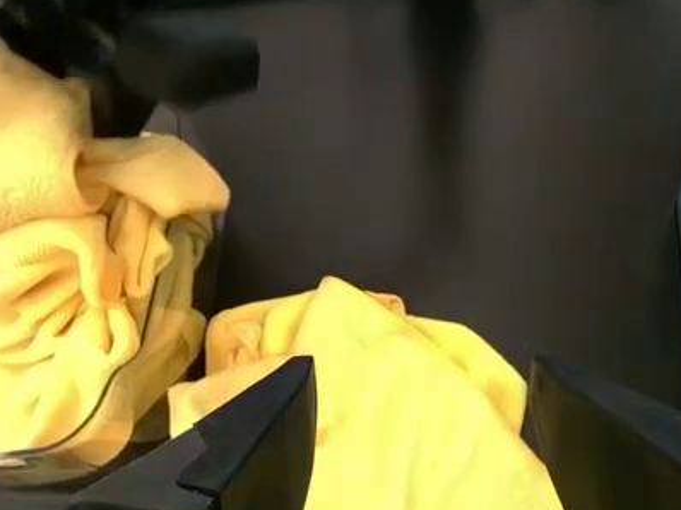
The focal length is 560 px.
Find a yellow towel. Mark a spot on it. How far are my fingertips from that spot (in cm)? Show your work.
Where the fingertips would meet: at (425, 392), depth ≈ 11.0 cm
Yellow towel: at (64, 341), depth ≈ 28.9 cm
Ahead = object depth − fingertip depth = 28.9 − 11.0 = 17.9 cm
Right of the fingertips ≈ -17.3 cm
Down from the fingertips ≈ 0.5 cm
Distance = √(ahead² + right² + down²) = √(17.9² + (-17.3)² + 0.5²) = 24.9 cm
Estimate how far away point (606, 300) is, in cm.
34.8
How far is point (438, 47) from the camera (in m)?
0.498
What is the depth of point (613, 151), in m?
0.406
